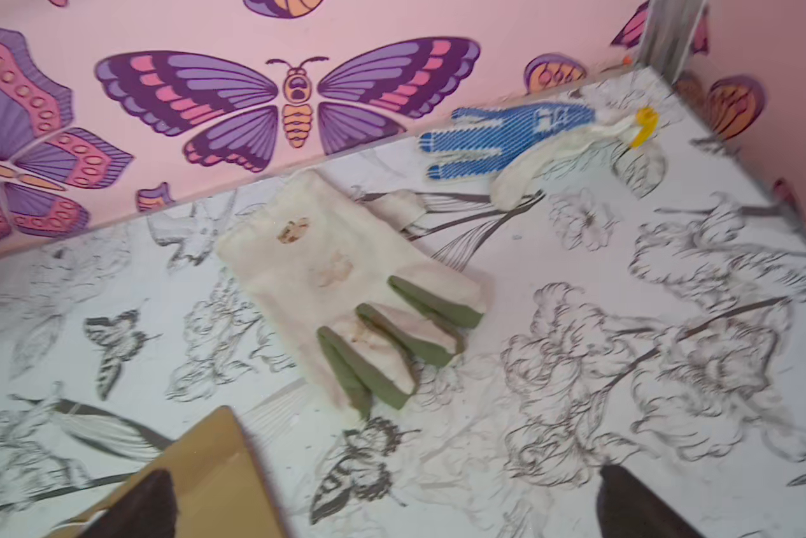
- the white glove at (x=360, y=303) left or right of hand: left
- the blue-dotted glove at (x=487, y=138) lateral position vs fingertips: right by 98 millimeters
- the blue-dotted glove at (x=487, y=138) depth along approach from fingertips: 367 millimeters
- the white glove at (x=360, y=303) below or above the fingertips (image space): above
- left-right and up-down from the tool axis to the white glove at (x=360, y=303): left by 25 millimeters, down by 115 millimeters
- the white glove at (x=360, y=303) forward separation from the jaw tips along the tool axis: 248 millimeters
